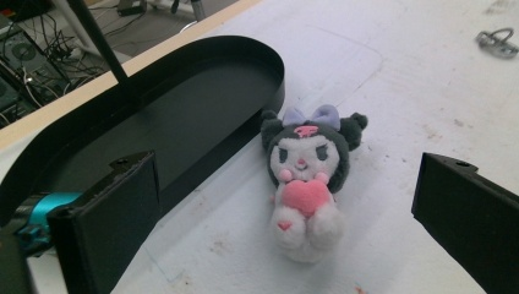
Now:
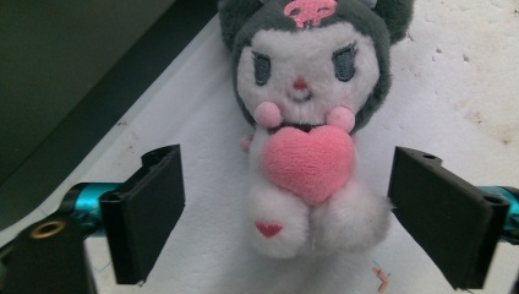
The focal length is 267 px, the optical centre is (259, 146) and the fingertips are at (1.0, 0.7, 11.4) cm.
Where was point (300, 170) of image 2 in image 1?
[300, 195]
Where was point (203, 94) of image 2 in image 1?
[247, 176]
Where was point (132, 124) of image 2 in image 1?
[203, 191]
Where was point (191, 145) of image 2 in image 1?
[238, 204]
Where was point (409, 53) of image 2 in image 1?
[370, 157]
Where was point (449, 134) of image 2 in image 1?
[398, 202]
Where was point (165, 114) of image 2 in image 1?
[224, 186]
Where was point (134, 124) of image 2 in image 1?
[204, 191]
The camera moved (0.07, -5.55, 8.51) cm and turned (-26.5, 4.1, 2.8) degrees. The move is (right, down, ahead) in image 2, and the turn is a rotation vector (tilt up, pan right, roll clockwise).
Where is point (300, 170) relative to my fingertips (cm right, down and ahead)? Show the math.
In image 1: (300, 195)
Lens distortion: small
Corrected for the turn = (300, 195) rotated by (26.5, -4.1, -2.8) degrees = (280, 67)
Parallax in y = 67 − 170 = -103 px
Pixels from centre = 67 − 146 = -79 px
Depth = (focal length × move down − pixels from centre × move ahead) ÷ parallax = (267 × (-5.55) − (-79) × 8.51) ÷ (-103) = (-1481.85 − (-672.29)) ÷ (-103) = -809.56 ÷ (-103) = 7.9 cm
Right of the camera = (x − centre x) × depth ÷ focal length = (300 − 259) × 7.9 ÷ 267 = 1.2 cm
Down from the camera = (y − centre y) × depth ÷ focal length = (170 − 146) × 7.9 ÷ 267 = 0.7 cm
Offset = (right, down, depth) − fingertips = (1.2, 0.7, 7.9) − (1.0, 0.7, 11.4) = (0.2, 0.0, -3.5) cm
Would closing now pinch that exact spot? maybe
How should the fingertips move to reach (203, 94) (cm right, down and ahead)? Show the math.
In image 1: (247, 176)
Lens distortion: small
Corrected for the turn = (247, 176) rotated by (26.5, -4.1, -2.8) degrees = (225, 49)
Parallax in y = 49 − 94 = -45 px
Pixels from centre = 49 − 146 = -97 px
Depth = (focal length × move down − pixels from centre × move ahead) ÷ parallax = (267 × (-5.55) − (-97) × 8.51) ÷ (-45) = (-1481.85 − (-825.47)) ÷ (-45) = -656.38 ÷ (-45) = 14.6 cm
Right of the camera = (x − centre x) × depth ÷ focal length = (203 − 259) × 14.6 ÷ 267 = -3.1 cm
Down from the camera = (y − centre y) × depth ÷ focal length = (94 − 146) × 14.6 ÷ 267 = -2.8 cm
Offset = (right, down, depth) − fingertips = (-3.1, -2.8, 14.6) − (1.0, 0.7, 11.4) = (-4.1, -3.5, 3.2) cm
Would closing now pinch that exact spot? no
